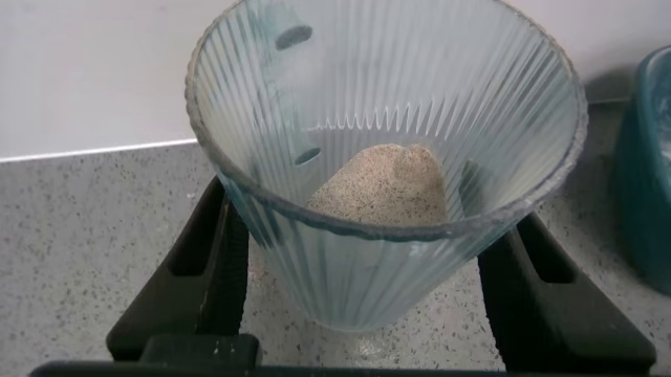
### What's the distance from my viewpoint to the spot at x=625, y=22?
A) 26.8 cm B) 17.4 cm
A)

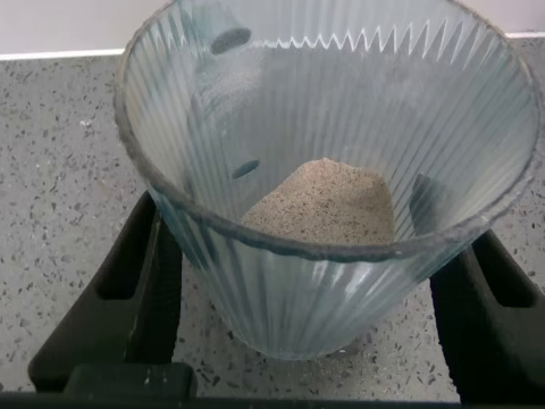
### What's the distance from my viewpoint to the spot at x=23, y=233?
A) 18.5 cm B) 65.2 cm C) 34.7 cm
A)

